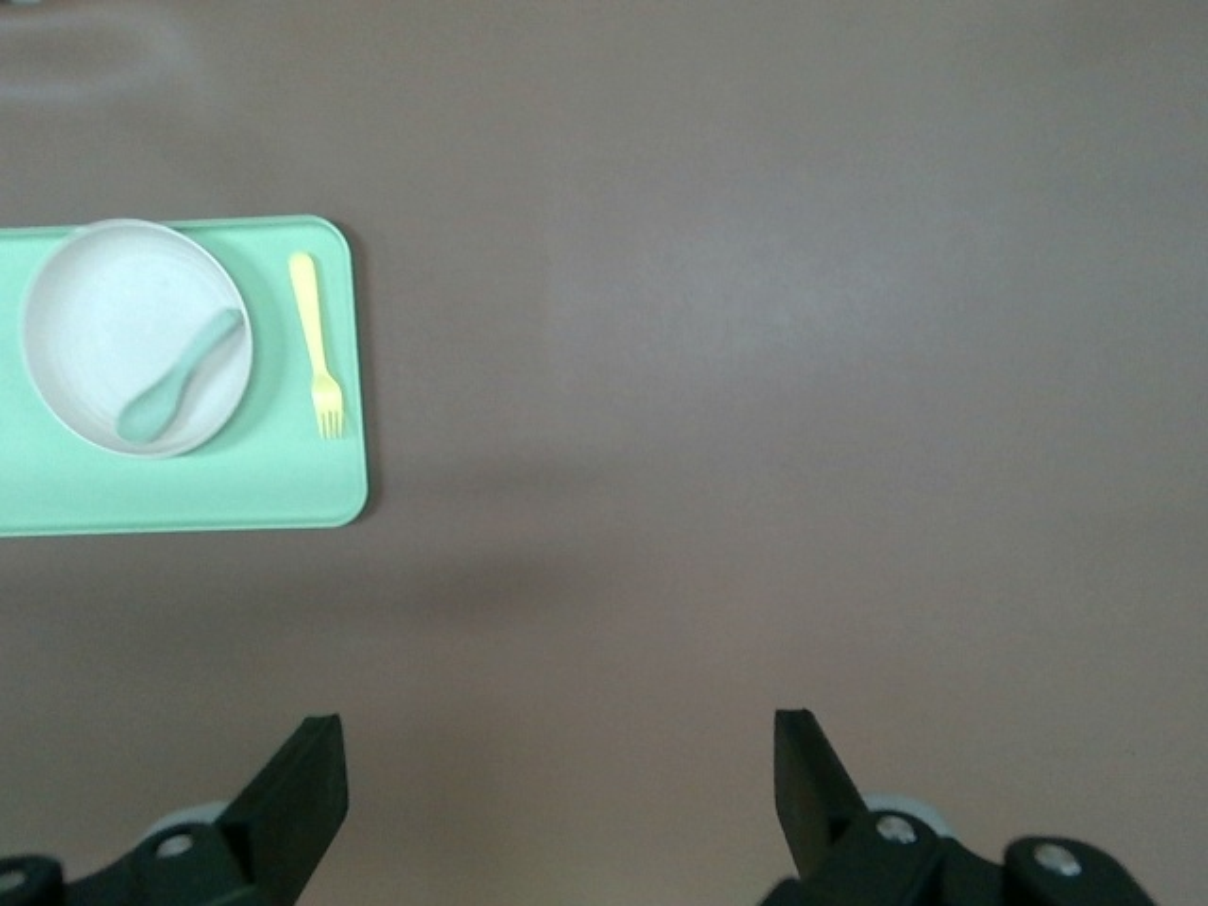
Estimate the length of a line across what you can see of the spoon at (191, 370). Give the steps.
Actual size ≈ 15.1 cm
Opposite edges: (125, 439), (242, 319)
Size in the image = √((242 - 125)² + (439 - 319)²) = 168 px
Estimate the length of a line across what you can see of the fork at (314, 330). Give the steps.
Actual size ≈ 16.1 cm
Opposite edges: (300, 251), (335, 438)
Size in the image = √((335 - 300)² + (438 - 251)²) = 190 px
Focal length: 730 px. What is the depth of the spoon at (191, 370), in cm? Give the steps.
Distance = focal length × actual size / size in the image = 730 × 15.1 / 168 = 65.6 cm
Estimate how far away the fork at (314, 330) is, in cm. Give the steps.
Distance = focal length × actual size / size in the image = 730 × 16.1 / 190 = 61.9 cm
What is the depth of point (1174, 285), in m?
0.599
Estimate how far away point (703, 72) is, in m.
0.594
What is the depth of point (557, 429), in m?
0.633
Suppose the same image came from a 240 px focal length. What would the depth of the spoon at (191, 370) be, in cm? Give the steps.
Distance = focal length × actual size / size in the image = 240 × 15.1 / 168 = 21.6 cm
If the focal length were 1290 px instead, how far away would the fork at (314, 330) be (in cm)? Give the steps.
Distance = focal length × actual size / size in the image = 1290 × 16.1 / 190 = 109.3 cm
